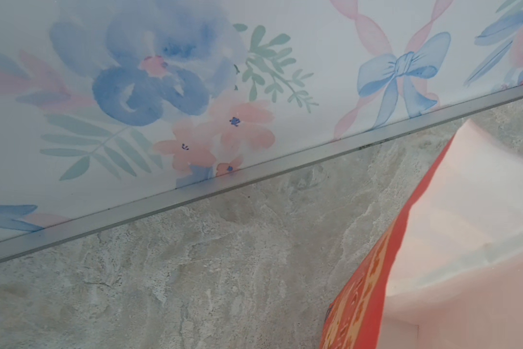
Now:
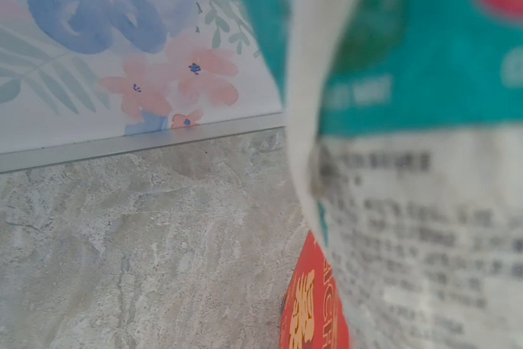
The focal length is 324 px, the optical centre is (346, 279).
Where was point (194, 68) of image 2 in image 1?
[234, 121]
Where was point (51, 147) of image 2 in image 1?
[116, 208]
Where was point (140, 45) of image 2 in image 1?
[187, 110]
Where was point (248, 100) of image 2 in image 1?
[284, 141]
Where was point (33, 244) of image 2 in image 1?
[107, 300]
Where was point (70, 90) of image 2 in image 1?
[129, 157]
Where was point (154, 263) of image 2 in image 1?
[209, 309]
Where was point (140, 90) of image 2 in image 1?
[188, 148]
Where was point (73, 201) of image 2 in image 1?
[137, 256]
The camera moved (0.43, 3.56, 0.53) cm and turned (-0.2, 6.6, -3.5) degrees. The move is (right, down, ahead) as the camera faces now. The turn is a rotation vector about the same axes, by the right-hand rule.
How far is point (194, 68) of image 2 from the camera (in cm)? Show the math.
Match in image 1: (234, 121)
Lens distortion: small, but non-square pixels can throw off triangulation
Estimated depth ≈ 37.4 cm
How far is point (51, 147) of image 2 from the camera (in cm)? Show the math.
Match in image 1: (116, 208)
Lens distortion: small, but non-square pixels can throw off triangulation
Estimated depth ≈ 36.0 cm
